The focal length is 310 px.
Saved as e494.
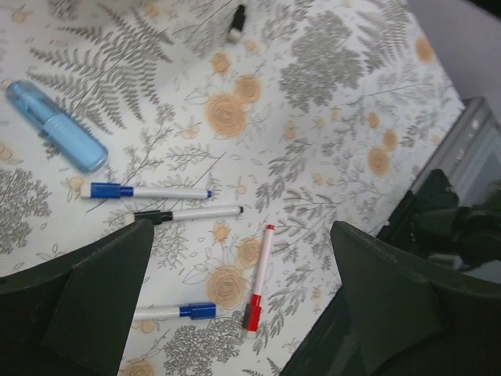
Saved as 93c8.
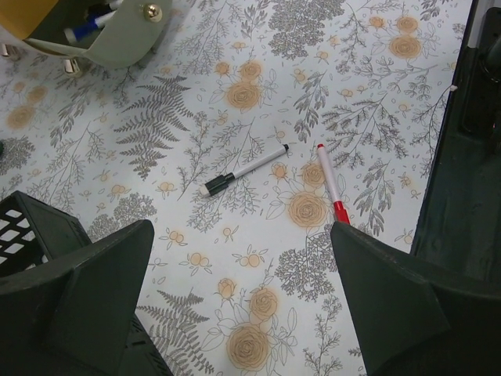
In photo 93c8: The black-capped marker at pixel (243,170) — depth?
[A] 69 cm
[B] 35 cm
B
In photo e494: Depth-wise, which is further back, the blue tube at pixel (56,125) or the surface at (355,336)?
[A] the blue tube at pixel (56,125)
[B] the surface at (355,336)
B
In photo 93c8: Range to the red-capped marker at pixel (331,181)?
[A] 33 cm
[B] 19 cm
A
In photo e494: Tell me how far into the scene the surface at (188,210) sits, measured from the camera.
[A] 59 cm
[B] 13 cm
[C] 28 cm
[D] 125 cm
C
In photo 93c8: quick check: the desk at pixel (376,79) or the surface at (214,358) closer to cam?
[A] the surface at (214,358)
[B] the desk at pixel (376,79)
A
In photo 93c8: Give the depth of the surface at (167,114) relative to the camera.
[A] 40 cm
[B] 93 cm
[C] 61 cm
A
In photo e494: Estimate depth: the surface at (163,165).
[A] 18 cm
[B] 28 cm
B
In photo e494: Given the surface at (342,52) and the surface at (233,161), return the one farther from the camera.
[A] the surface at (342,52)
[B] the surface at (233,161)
A
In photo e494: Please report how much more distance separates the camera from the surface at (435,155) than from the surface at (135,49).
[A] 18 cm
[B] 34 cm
A
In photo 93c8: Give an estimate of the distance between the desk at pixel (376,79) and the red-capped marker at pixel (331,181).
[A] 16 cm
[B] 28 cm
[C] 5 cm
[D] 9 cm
A
